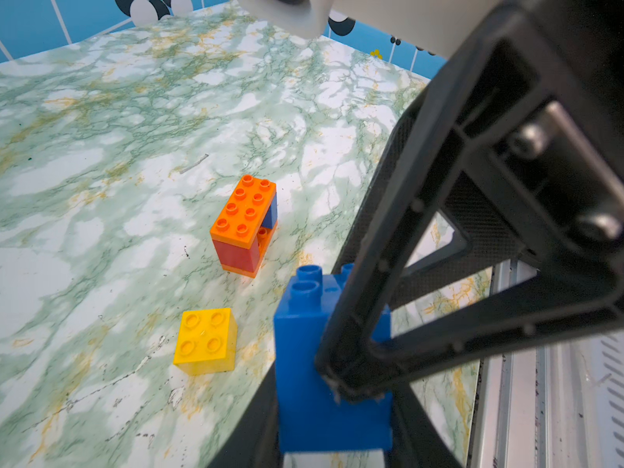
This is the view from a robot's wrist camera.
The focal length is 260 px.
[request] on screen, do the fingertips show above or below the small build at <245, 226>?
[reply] below
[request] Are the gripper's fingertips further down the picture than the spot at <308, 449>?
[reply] no
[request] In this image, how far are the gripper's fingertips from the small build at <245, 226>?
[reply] roughly 140 millimetres
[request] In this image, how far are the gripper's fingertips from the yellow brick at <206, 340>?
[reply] roughly 123 millimetres
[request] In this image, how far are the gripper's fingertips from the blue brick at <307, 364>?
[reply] roughly 29 millimetres
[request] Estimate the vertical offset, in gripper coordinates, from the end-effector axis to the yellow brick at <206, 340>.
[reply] 63 millimetres down
